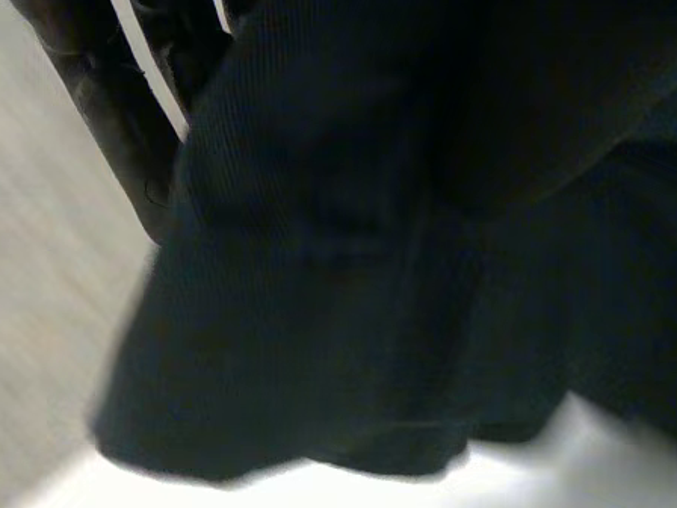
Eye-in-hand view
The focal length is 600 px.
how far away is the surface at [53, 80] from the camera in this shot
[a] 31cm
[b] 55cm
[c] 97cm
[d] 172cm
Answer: b
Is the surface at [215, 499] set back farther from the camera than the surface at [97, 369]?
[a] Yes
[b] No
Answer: b
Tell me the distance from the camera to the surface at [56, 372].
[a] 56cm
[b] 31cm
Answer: a
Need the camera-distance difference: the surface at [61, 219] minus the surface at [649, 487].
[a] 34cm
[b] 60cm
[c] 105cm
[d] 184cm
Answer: a
